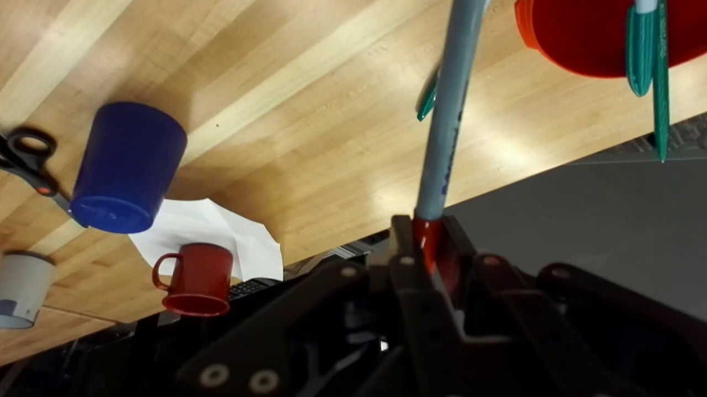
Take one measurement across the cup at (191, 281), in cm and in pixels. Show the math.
Real size ≈ 11.0 cm
Opposite edges: (189, 315), (194, 243)
Size in the image = √((194 − 189)² + (315 − 243)²) = 72 px
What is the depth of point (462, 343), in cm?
8.5
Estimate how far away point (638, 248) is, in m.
1.54
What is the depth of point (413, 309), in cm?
9.6
